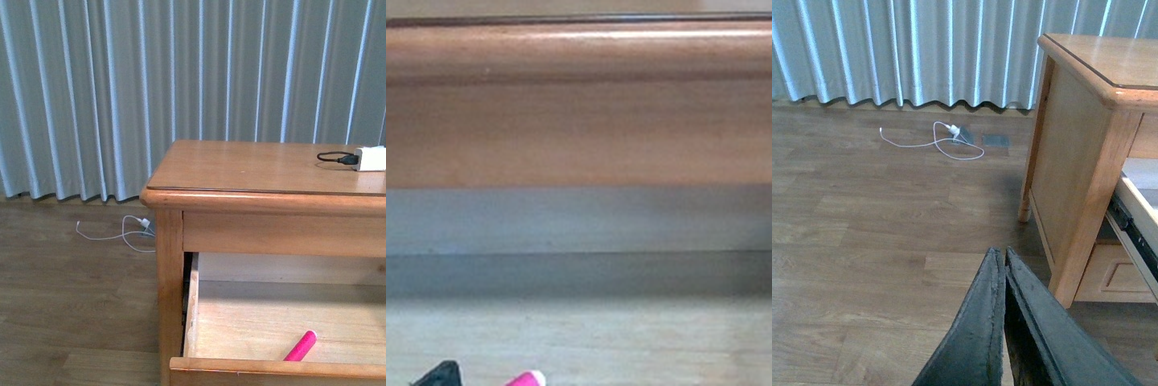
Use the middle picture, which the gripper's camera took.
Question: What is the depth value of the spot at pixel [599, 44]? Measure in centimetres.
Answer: roughly 36.3 centimeters

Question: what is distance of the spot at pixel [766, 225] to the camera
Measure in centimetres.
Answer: roughly 52.9 centimeters

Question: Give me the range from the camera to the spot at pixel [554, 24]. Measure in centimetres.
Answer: roughly 37.0 centimeters

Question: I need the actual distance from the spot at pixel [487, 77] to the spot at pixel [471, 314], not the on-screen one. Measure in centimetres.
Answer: roughly 19.4 centimeters

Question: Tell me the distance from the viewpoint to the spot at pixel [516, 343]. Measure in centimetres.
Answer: roughly 49.0 centimeters

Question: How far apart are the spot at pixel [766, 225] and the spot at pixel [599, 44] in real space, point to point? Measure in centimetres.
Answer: roughly 22.4 centimeters

